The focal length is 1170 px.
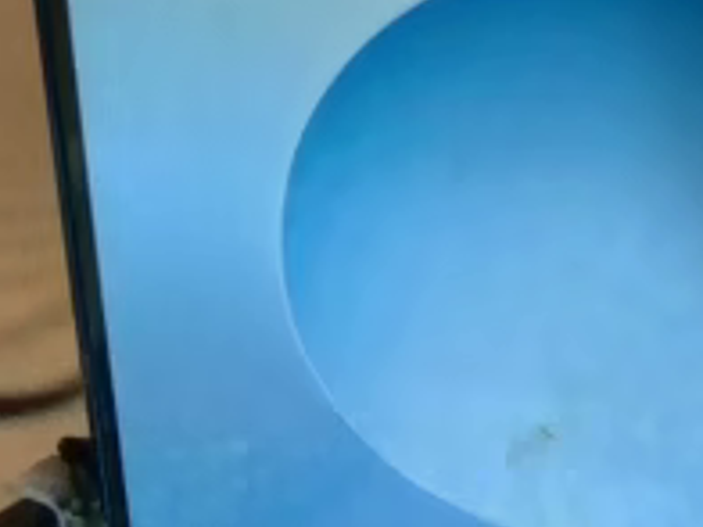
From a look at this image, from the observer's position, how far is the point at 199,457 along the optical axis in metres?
0.097

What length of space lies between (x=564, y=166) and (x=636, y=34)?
0.036ft

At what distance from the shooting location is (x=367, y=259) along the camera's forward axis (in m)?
0.087

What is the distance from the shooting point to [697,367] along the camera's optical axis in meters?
0.085

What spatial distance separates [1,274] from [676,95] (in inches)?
9.10

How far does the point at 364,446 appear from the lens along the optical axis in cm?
9.4

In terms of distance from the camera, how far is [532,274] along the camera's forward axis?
0.085m

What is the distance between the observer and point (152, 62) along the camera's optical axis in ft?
0.274

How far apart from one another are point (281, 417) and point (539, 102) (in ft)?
0.106

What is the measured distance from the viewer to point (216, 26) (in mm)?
82

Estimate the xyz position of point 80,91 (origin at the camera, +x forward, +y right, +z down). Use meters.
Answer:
(0.085, -0.018, -0.012)

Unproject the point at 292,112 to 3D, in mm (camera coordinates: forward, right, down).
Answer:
(83, -4, -11)

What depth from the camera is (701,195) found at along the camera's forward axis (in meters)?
0.080

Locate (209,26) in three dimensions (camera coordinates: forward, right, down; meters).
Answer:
(0.082, -0.009, -0.016)

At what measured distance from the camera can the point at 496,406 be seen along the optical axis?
90mm

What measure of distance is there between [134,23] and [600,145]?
0.108 ft
